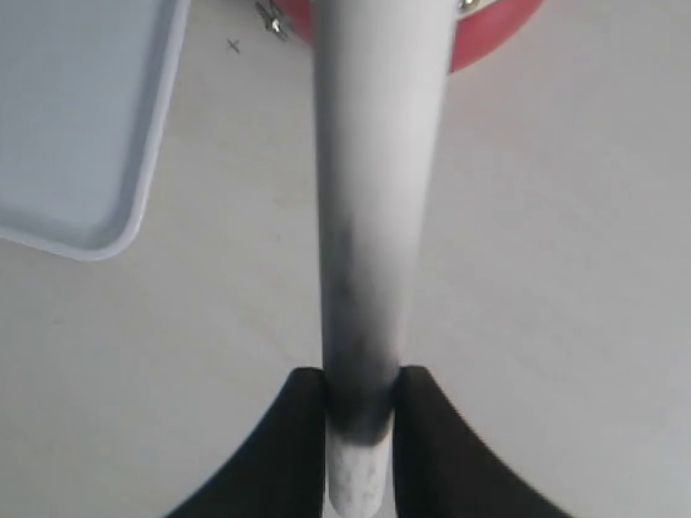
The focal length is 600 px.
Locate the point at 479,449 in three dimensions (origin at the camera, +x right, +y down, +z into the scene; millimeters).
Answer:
(19, 27, 86)

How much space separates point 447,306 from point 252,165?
0.130 meters

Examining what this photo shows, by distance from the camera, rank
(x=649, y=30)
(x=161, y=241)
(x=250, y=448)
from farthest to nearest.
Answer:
(x=161, y=241) > (x=649, y=30) > (x=250, y=448)

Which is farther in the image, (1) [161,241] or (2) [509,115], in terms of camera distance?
(1) [161,241]

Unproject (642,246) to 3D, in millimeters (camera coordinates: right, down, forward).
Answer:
(152, -7, 309)

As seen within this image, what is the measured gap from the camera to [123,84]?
0.330m

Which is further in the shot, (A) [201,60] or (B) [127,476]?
(B) [127,476]

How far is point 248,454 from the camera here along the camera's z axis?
8.5 centimetres

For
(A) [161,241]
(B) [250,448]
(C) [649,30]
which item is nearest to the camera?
(B) [250,448]

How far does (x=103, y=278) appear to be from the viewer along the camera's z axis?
34.5cm

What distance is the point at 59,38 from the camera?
0.331m

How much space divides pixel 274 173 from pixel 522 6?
151mm

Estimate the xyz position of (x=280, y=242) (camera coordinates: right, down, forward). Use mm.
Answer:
(-36, -9, 331)

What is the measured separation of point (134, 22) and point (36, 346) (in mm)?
190

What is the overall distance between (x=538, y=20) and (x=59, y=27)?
0.253 meters

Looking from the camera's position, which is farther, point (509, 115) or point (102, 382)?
point (102, 382)

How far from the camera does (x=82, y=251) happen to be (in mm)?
336

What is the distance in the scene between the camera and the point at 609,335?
12.45 inches

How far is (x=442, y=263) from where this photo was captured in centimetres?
32.2

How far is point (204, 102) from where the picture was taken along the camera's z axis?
12.87 inches

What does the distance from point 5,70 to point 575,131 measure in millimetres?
308

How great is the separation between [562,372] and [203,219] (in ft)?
0.690

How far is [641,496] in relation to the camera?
1.059 feet
